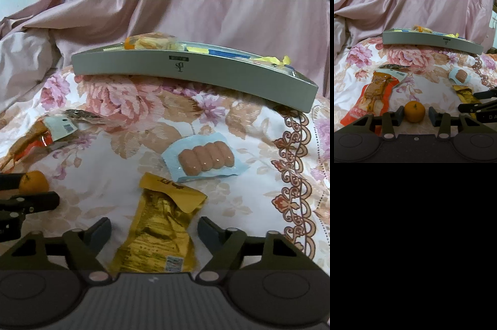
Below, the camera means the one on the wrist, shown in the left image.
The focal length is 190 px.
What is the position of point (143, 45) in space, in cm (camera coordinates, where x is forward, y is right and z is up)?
(21.8, -2.6, 16.4)

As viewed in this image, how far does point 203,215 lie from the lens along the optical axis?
164mm

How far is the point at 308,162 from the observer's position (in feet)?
0.635

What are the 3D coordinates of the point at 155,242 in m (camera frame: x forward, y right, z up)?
(0.137, -0.008, -0.060)

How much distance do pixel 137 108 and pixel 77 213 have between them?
0.568ft

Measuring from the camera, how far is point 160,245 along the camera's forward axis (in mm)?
135

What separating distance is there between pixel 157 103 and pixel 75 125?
121mm

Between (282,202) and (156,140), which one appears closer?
(282,202)

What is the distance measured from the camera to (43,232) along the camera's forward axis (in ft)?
0.463

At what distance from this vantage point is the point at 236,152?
21.8 cm

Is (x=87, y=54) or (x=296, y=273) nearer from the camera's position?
(x=296, y=273)

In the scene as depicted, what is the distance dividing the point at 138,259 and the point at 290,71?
27.5 centimetres

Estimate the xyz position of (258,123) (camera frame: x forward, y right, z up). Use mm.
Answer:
(208, 115, 53)

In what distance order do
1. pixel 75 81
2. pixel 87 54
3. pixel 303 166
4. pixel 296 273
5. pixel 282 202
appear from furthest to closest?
pixel 75 81
pixel 87 54
pixel 303 166
pixel 282 202
pixel 296 273

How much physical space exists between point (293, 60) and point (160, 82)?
0.460 metres

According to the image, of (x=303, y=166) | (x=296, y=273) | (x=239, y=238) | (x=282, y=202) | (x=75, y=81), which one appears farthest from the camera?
(x=75, y=81)

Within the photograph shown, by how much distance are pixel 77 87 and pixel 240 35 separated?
0.433 metres

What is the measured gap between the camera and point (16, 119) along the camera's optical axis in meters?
0.312

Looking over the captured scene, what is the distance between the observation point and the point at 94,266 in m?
0.058

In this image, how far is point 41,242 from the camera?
67mm

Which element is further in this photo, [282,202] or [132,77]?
[132,77]

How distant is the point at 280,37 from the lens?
1.174 ft

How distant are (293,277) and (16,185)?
234mm
